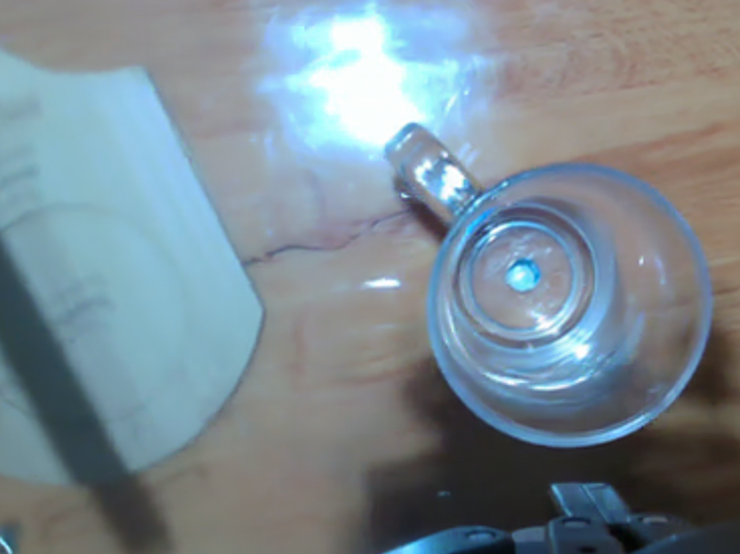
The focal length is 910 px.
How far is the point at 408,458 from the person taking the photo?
16.76 inches

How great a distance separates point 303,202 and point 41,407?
14.9 cm

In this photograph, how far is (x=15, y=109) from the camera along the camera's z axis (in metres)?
0.41

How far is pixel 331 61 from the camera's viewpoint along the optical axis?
0.41 metres

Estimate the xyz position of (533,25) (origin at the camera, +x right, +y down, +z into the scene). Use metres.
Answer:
(0.073, -0.113, 0.409)

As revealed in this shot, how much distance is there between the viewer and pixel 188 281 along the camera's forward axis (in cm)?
41.5

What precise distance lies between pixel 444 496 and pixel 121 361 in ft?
0.53

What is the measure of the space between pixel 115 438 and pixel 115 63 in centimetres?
16.8

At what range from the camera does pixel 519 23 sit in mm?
409

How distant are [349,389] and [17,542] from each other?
0.553 feet

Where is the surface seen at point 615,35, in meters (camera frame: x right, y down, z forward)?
(0.111, -0.109, 0.408)

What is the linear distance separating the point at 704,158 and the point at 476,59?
0.11 m

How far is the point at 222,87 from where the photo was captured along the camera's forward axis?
16.33 inches

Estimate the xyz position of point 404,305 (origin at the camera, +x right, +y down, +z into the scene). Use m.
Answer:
(0.016, 0.013, 0.420)

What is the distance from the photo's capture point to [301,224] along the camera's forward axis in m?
0.42

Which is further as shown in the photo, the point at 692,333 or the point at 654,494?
the point at 654,494

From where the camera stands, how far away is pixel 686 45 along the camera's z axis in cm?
40.7

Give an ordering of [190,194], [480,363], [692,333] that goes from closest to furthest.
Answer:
1. [692,333]
2. [480,363]
3. [190,194]

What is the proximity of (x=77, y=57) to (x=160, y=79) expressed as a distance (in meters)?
0.04

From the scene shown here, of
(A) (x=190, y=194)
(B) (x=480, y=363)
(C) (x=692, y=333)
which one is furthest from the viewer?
(A) (x=190, y=194)

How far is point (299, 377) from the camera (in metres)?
0.42

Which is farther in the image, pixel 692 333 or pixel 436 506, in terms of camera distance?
pixel 436 506

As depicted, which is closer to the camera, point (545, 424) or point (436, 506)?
point (545, 424)
